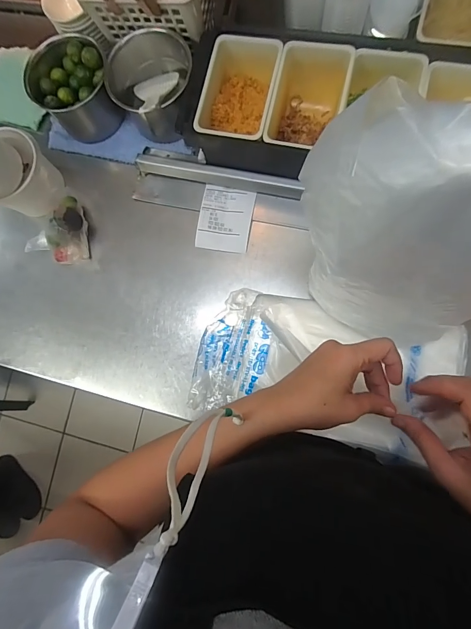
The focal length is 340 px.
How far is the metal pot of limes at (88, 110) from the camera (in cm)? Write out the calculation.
Edges: (52, 37), (95, 143)
True size: about 17.1 cm
Size in pixels = sqrt((95 - 52)^2 + (143 - 37)^2) = 114 px
Distance = focal length * true size / size in pixels = 340 * 17.1 / 114 = 51.0 cm
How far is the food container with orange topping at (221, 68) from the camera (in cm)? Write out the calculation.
Edges: (250, 36), (225, 136)
True size: about 14.0 cm
Size in pixels = sqrt((250 - 225)^2 + (136 - 36)^2) = 103 px
Distance = focal length * true size / size in pixels = 340 * 14.0 / 103 = 46.2 cm
